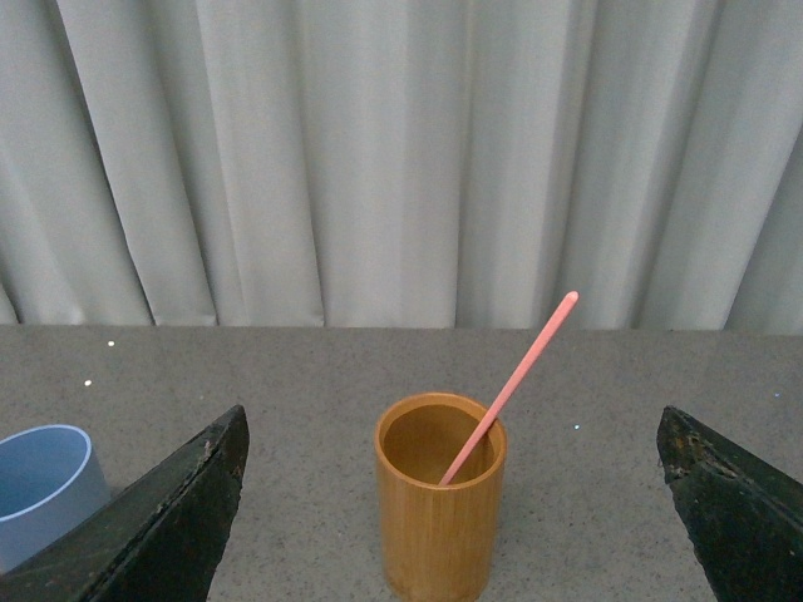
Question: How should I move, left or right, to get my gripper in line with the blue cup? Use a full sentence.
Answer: To center on the blue cup, the arm must translate left.

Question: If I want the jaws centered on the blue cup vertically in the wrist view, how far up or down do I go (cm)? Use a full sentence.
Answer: To bring the jaws onto the blue cup vertically in the wrist view, the gripper should travel 18.4 cm down.

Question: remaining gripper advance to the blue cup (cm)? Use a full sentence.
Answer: The approach depth from the fingertips to the blue cup is about 13.0 cm.

